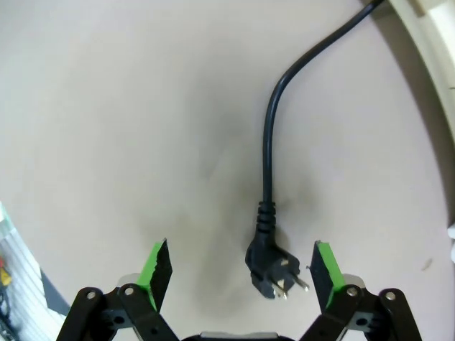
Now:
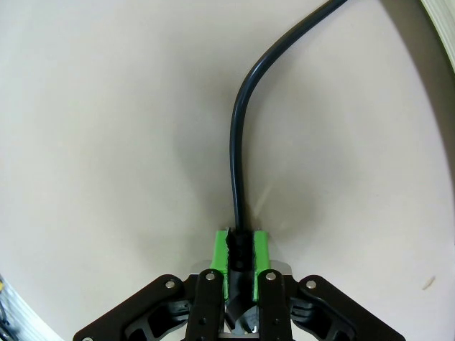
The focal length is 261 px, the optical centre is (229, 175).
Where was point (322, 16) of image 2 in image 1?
[334, 40]
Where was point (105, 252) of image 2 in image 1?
[149, 224]
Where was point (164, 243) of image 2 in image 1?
[206, 215]
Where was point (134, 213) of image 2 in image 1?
[183, 187]
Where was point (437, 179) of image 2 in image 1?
[425, 167]
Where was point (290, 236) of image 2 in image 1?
[310, 209]
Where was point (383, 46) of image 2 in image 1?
[378, 63]
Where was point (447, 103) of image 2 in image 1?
[430, 106]
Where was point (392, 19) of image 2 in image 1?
[385, 42]
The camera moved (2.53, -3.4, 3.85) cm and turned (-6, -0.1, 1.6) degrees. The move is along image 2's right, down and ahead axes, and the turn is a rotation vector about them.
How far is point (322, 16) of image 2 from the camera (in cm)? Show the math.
Match in image 1: (334, 40)
Lens distortion: too large to triangulate
Depth ≈ 11.5 cm
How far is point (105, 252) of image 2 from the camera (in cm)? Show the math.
Match in image 1: (149, 224)
Lens distortion: too large to triangulate
Depth ≈ 16.5 cm
